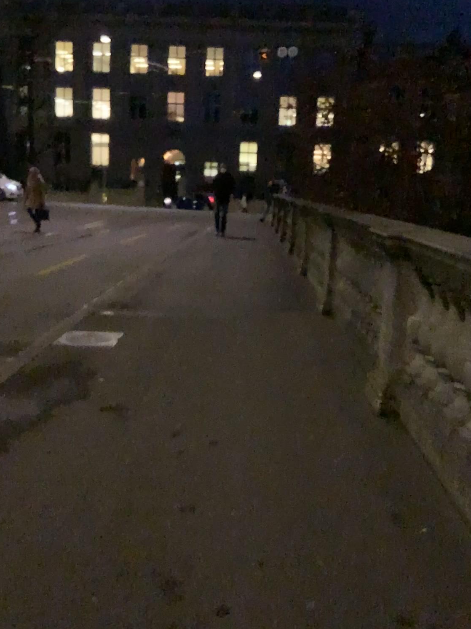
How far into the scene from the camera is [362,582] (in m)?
2.27

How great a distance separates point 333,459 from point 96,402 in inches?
61.0

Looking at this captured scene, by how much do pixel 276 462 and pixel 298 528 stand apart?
0.64 metres

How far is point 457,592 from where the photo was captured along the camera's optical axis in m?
2.23

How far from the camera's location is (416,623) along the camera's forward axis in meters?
2.07

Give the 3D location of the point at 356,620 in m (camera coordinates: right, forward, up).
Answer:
(0.37, 2.08, -0.94)

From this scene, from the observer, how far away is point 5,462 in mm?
3209

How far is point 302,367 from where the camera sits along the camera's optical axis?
495 centimetres

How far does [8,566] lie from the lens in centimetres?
234

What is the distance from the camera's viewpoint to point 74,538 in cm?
253

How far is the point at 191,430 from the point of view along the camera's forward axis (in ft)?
12.0

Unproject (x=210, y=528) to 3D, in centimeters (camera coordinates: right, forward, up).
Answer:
(-10, 261, -83)

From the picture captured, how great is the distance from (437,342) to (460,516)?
1059 mm

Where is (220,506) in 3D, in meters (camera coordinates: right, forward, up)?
(-0.06, 2.80, -0.79)

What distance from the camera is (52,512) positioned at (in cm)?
272
